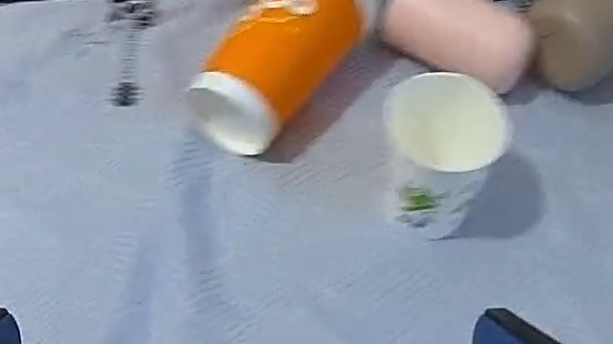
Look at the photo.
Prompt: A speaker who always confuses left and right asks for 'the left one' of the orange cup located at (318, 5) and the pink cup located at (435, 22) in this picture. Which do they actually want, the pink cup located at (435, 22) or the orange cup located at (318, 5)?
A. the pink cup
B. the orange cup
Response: A.

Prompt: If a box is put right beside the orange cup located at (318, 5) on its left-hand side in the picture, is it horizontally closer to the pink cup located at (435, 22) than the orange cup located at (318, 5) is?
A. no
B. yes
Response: A.

